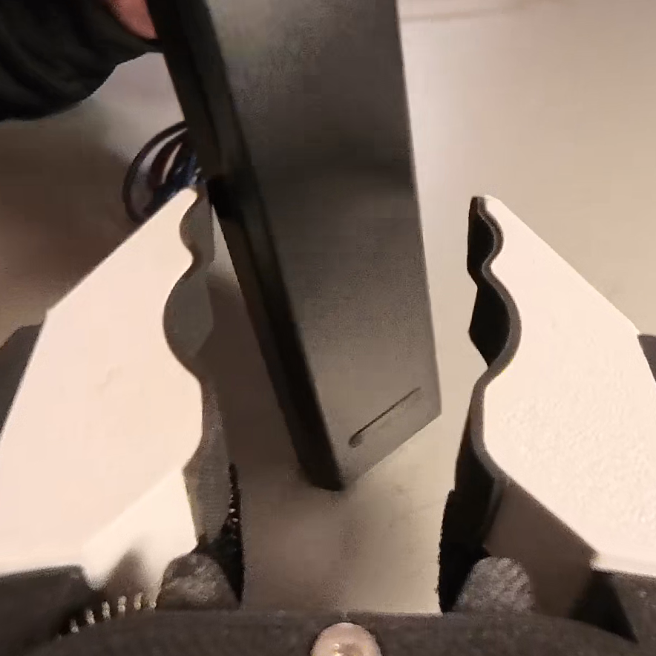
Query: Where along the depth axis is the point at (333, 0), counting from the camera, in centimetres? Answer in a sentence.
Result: The point at (333, 0) lies at roughly 10.8 centimetres from the camera.
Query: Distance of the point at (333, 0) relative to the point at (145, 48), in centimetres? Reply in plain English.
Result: Straight-line distance, the point at (145, 48) to the point at (333, 0): 23.7 centimetres.
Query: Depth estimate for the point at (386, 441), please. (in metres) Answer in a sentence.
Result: The point at (386, 441) has a depth from the camera of 0.185 metres.
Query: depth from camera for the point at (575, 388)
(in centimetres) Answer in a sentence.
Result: From the lens, the point at (575, 388) is about 8.5 centimetres away.
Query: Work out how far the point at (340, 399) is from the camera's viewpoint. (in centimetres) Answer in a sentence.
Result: Looking through the camera, the point at (340, 399) is about 16.3 centimetres away.
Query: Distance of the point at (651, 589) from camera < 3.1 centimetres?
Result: no
